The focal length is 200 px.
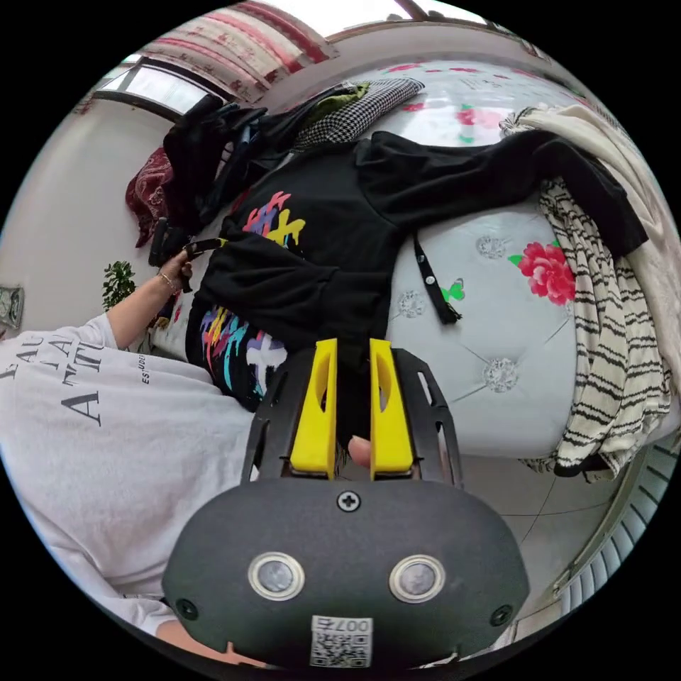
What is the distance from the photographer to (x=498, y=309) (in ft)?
0.721

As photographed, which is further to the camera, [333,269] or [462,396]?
[333,269]

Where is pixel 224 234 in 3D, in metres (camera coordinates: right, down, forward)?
(-0.396, -0.384, 0.543)

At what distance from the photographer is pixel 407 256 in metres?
0.299

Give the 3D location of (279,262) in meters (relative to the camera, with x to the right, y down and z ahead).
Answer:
(-0.132, -0.182, 0.388)

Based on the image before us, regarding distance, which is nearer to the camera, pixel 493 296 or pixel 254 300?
pixel 493 296

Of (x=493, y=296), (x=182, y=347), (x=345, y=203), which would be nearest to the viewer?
(x=493, y=296)

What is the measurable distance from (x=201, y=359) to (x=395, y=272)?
66.1cm

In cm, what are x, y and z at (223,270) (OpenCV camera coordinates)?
(-33.1, -21.7, 48.0)

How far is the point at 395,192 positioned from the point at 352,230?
0.112 meters

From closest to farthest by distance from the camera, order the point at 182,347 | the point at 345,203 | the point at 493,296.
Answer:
1. the point at 493,296
2. the point at 345,203
3. the point at 182,347

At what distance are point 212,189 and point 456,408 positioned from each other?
125.1cm

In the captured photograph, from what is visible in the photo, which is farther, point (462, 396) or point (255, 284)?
point (255, 284)

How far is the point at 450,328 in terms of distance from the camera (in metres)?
0.250

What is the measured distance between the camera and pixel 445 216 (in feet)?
0.874

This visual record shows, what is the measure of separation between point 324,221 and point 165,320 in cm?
130.8

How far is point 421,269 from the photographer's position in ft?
0.920

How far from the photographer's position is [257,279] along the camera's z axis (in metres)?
0.403

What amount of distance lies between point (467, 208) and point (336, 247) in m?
0.248

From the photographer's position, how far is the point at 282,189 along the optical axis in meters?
0.448

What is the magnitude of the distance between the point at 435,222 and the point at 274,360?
1.274 feet

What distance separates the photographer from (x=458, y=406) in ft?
0.749

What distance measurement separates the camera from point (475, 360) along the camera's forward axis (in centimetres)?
22.6
